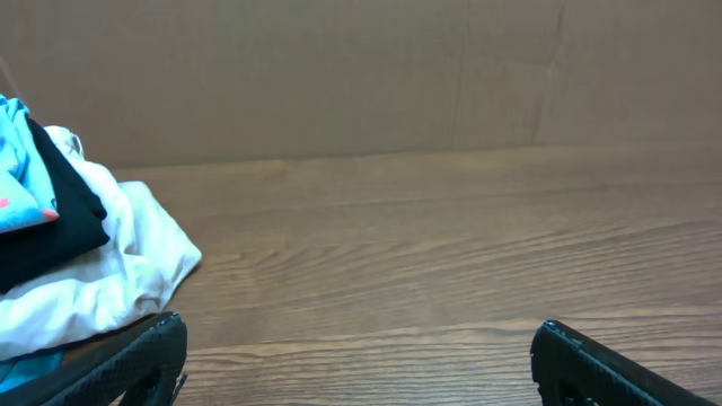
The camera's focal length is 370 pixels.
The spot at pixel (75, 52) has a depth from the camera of 511 mm.
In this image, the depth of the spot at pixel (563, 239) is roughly 406 mm.
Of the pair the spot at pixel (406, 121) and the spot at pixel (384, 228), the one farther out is the spot at pixel (406, 121).
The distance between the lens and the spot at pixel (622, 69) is 588 mm.
